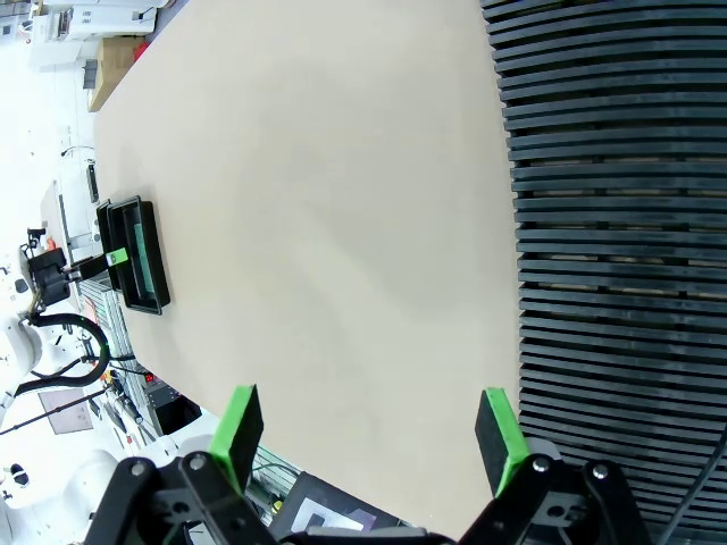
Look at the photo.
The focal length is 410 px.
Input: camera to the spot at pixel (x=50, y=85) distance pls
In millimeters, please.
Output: 2283 millimeters
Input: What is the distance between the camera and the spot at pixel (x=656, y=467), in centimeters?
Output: 16.8 centimeters
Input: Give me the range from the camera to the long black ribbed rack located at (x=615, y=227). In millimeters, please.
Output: 169 millimeters
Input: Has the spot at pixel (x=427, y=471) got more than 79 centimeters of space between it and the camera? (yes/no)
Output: no
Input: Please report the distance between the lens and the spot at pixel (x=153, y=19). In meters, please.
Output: 2.054 meters
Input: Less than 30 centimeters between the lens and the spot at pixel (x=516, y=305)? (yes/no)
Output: yes
